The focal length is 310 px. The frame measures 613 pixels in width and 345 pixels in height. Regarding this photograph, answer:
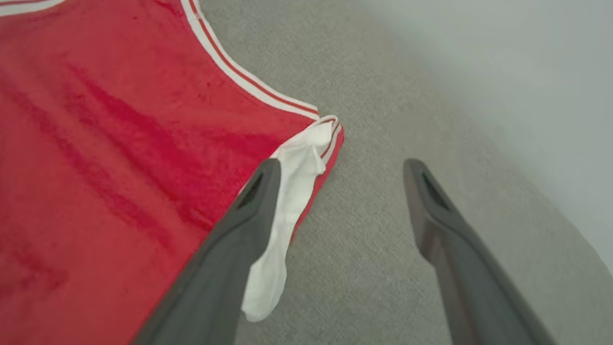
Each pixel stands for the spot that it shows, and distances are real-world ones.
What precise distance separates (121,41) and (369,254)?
0.27m

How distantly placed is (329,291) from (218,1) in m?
0.28

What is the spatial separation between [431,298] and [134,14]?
1.165ft

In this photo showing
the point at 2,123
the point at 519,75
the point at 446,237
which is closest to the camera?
the point at 446,237

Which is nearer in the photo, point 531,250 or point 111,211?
point 111,211

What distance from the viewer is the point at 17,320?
200 millimetres

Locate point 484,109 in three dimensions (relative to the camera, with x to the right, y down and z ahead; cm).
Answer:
(29.9, -10.5, 48.4)

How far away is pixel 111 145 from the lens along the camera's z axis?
23.2 cm

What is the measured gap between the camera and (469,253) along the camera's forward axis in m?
0.07

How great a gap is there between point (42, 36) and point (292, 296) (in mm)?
276

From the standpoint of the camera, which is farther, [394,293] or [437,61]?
[437,61]

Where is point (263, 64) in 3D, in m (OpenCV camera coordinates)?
(-0.040, -0.102, 0.288)

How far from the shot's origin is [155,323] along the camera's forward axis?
2.43 inches

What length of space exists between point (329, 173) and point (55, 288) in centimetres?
20.2

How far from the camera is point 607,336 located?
324mm

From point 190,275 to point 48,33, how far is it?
0.28 m

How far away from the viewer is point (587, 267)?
1.148 ft

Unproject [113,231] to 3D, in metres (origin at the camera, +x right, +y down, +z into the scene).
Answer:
(-0.129, 0.039, 0.220)

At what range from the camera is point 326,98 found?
0.972ft

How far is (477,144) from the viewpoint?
349 mm

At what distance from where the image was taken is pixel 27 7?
0.24 meters

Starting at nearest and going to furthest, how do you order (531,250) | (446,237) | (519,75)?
(446,237)
(531,250)
(519,75)

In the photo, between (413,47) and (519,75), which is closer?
(519,75)
